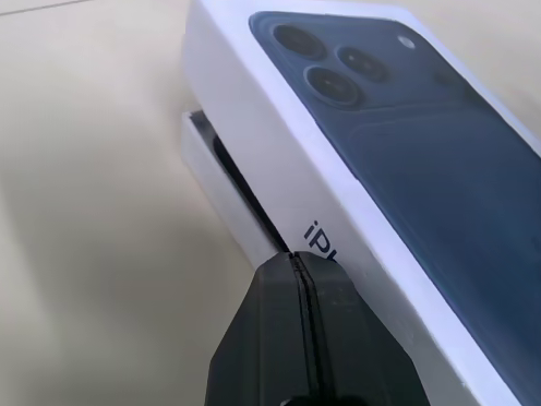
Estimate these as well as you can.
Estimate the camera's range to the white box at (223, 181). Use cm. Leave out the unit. 14.7
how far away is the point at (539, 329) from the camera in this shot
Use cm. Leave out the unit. 9.1
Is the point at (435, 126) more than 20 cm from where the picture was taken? no
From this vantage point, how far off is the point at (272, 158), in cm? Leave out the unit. 10.7
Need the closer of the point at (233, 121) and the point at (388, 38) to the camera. point at (233, 121)
